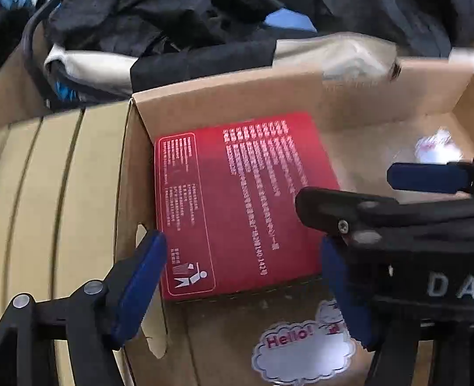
Need depth of the red box at pixel (239, 205) from the camera. Report lengths in centimeters. 13.8 centimeters
Need depth of the cardboard box at pixel (354, 90) from the camera. Report lengths in centimeters. 16.0 centimeters
Need depth of the slatted worktop at pixel (37, 192) from the camera. Report lengths in centimeters. 18.8 centimeters
Need depth of the spot at pixel (195, 271) from the camera. Report lengths in centimeters. 12.3 centimeters
Need depth of the spot at pixel (355, 102) from the camera. Report lengths in centimeters. 17.0 centimeters
